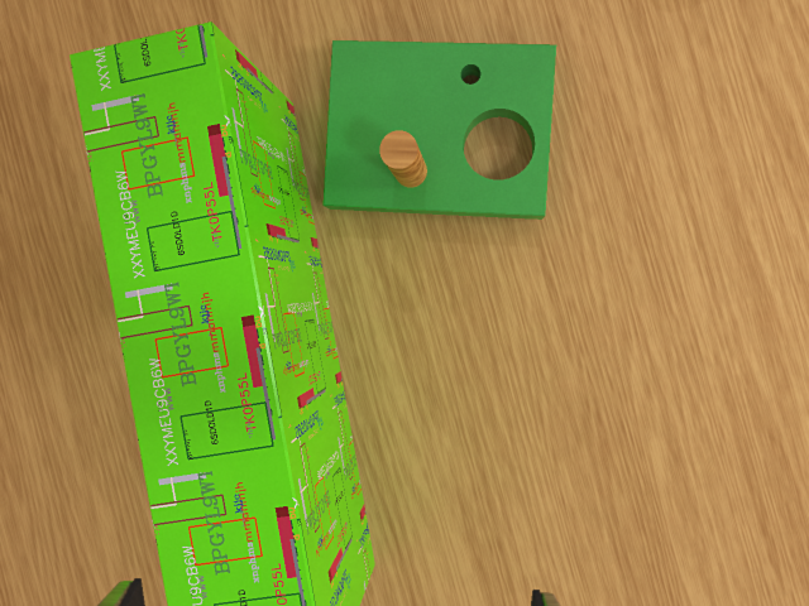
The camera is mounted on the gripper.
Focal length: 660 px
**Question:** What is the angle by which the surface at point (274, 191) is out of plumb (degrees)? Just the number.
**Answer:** 0

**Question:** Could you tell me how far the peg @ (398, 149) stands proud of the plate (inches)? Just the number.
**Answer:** 1.7

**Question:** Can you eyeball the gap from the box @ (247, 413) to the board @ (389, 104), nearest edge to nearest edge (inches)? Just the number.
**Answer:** 0.3

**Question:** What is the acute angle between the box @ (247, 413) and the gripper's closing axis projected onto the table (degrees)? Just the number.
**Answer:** 78

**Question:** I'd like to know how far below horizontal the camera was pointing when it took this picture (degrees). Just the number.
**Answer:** 84

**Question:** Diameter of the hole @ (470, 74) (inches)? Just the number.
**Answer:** 0.3

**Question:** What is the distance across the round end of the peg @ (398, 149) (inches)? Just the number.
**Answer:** 0.5

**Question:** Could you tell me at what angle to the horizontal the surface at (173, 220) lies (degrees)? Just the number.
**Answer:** 0

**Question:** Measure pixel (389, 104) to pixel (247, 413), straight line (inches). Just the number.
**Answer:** 5.8

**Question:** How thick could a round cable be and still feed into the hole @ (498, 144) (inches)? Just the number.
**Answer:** 1.2

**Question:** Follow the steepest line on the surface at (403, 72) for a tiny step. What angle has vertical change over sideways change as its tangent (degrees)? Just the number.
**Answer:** 0

